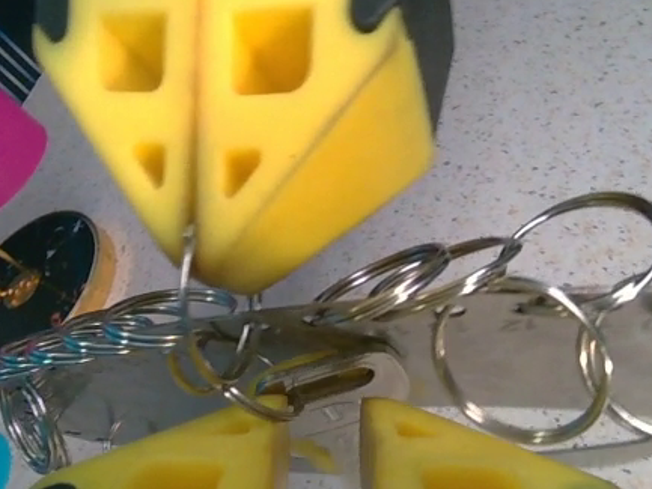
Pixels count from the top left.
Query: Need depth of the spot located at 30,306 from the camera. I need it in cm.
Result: Roughly 45.7 centimetres
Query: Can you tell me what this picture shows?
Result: Yellow gripper fingers are around a flat metal bar with many shiny metal rings on it, above a pale speckled surface.
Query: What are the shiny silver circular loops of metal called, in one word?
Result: Rings
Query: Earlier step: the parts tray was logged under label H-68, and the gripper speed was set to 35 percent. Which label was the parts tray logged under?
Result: H-68
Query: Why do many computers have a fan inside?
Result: The fan moves air through the computer to keep its parts from overheating.
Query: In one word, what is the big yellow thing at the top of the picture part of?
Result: Gripper
